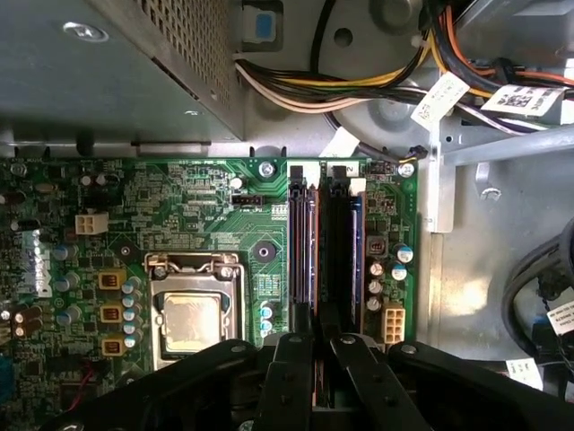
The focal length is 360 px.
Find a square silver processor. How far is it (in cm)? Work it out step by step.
Position in the image: (192, 313)
Endpoints: (164, 323), (221, 321)
Span in the image = sqrt((221 - 164)**2 + (323 - 321)**2) = 57 px
Physical span ~ 3.0 cm
Depth = focal length * physical span / span in the image = 360 * 3.0 / 57 = 18.9 cm
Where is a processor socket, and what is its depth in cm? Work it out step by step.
Position in the image: (198, 287)
Endpoints: (151, 311), (243, 304)
Span in the image = sqrt((243 - 151)**2 + (311 - 304)**2) = 92 px
Physical span ~ 4.9 cm
Depth = focal length * physical span / span in the image = 360 * 4.9 / 92 = 19.2 cm
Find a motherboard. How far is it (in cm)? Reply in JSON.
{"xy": [138, 262], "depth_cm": 19.1}
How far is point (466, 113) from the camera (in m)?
0.18
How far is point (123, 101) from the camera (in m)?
0.10
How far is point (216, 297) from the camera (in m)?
0.19
